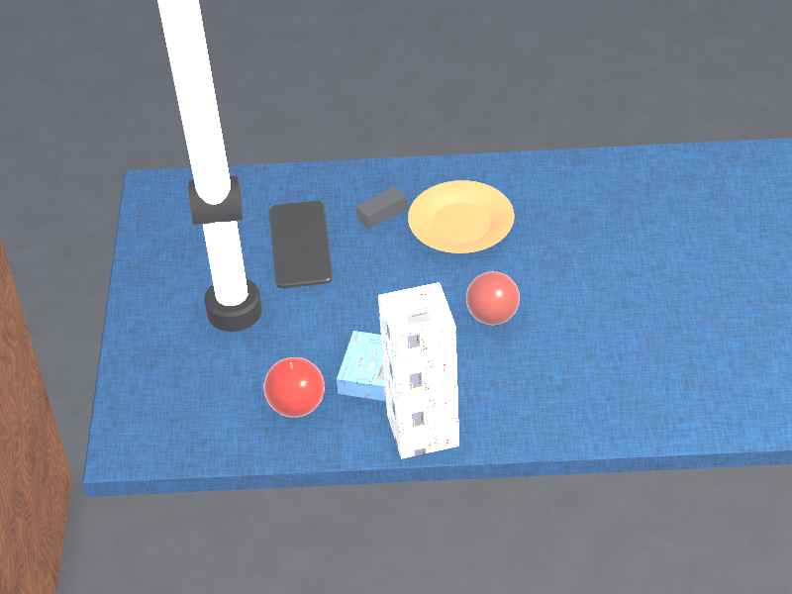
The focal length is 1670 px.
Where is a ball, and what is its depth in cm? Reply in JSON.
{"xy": [492, 298], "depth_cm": 205.1}
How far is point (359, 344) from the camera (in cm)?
204.7
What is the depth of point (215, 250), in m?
2.026
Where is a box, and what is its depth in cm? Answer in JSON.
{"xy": [362, 367], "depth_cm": 202.0}
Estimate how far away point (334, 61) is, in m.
3.606
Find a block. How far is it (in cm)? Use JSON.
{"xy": [381, 207], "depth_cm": 222.4}
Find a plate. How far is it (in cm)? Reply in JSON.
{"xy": [460, 217], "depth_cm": 223.2}
